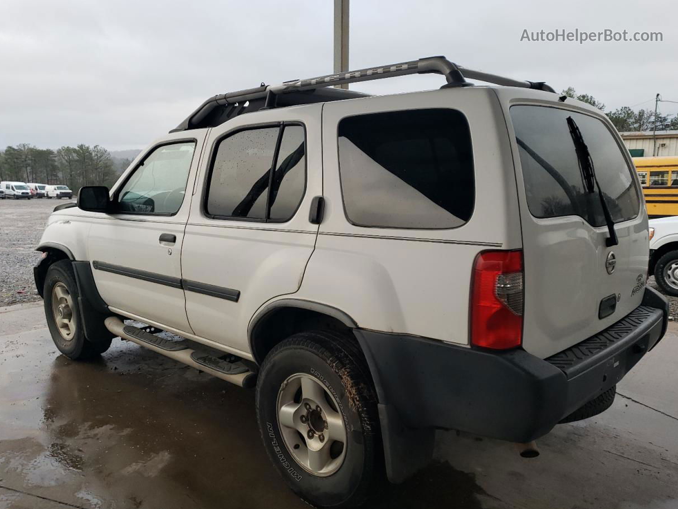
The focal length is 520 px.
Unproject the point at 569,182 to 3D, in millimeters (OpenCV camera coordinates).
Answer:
(1055, -329, 2355)

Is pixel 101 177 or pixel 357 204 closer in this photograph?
pixel 357 204

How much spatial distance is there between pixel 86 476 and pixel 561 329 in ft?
8.56

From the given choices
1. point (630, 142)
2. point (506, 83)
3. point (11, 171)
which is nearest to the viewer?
point (506, 83)

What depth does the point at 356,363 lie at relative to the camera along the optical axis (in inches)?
91.3

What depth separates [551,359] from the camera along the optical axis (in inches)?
83.7

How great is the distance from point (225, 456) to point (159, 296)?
1144mm

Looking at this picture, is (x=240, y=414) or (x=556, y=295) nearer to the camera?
(x=556, y=295)

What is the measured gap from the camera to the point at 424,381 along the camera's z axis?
6.85 ft

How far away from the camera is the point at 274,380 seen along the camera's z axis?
8.63 ft

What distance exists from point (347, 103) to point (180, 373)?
295 centimetres

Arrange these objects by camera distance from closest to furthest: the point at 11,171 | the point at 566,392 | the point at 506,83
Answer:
1. the point at 566,392
2. the point at 506,83
3. the point at 11,171

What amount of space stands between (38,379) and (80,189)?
1.73 meters

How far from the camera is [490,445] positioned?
320 cm

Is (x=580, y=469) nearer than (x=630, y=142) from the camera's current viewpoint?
Yes

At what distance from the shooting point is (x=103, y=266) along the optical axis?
399cm

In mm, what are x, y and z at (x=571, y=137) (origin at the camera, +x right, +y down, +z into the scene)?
(1142, -571, 2520)

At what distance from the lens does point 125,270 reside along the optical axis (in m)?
3.75

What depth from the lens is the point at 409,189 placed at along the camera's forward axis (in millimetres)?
2179

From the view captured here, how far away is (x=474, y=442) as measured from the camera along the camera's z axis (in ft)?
10.6

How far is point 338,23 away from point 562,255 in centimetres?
704

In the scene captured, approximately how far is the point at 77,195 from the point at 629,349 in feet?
11.9

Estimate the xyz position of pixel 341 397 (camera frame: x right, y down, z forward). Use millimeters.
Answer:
(13, 639, 2296)
